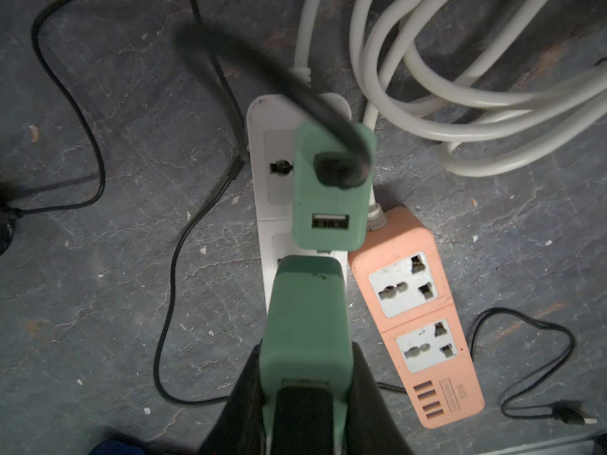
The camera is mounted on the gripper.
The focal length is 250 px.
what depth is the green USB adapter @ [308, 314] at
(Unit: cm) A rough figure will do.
roughly 9 cm

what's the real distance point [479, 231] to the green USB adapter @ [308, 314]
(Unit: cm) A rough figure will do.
roughly 14 cm

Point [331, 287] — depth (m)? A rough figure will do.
roughly 0.10 m

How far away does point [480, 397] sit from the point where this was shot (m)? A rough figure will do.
roughly 0.19 m

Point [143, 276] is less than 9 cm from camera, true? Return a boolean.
false

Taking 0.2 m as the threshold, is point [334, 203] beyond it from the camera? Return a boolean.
false

